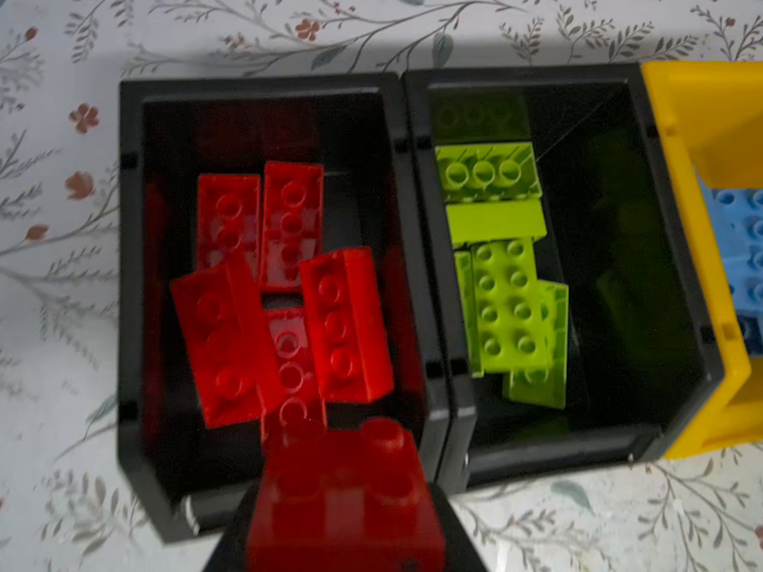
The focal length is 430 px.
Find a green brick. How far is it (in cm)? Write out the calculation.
Position in the image: (483, 172)
Endpoints: (487, 144), (490, 200)
Size in the image = √((490 − 487)² + (200 − 144)²) = 56 px
True size ≈ 3.0 cm
Distance from the camera = focal length × true size / size in the image = 430 × 3.0 / 56 = 23.0 cm
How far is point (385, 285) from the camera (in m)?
0.202
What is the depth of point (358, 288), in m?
0.192
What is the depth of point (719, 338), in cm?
18.1
